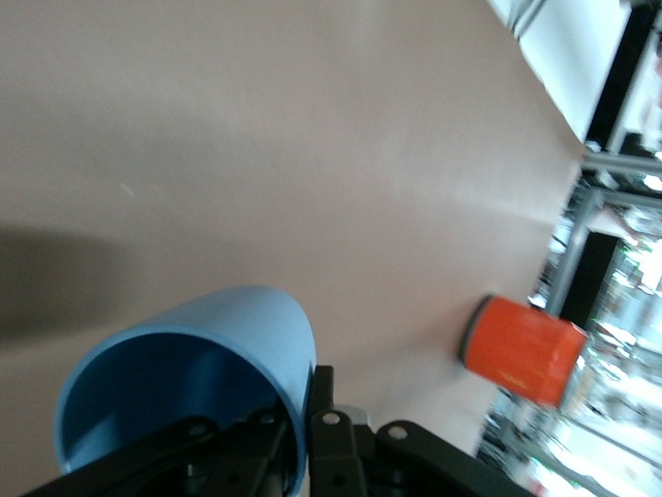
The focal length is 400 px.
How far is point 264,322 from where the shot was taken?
5.25 inches

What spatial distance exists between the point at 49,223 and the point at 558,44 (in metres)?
0.844

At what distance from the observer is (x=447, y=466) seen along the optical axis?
0.098 meters

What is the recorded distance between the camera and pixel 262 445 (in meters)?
0.106

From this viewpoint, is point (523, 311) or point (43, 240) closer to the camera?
point (43, 240)

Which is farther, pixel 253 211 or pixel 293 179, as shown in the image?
pixel 293 179

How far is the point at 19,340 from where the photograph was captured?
0.226 metres

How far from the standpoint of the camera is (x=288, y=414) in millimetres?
124

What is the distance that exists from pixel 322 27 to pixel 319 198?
0.141 metres

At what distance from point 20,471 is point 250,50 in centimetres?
31.1

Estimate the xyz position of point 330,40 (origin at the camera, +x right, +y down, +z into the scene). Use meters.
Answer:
(-0.003, -0.174, 0.327)

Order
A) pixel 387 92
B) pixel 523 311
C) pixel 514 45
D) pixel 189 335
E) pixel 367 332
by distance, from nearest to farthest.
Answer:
pixel 189 335 → pixel 387 92 → pixel 367 332 → pixel 514 45 → pixel 523 311

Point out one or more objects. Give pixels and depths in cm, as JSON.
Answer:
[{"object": "cup", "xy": [222, 337], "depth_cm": 11.0}]

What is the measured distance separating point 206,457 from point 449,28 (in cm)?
48.9

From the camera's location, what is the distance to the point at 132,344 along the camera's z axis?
0.148m

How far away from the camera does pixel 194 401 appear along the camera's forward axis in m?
0.185

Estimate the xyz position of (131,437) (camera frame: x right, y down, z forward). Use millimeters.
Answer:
(-75, 68, 147)

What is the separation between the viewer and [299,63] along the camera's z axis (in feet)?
1.019
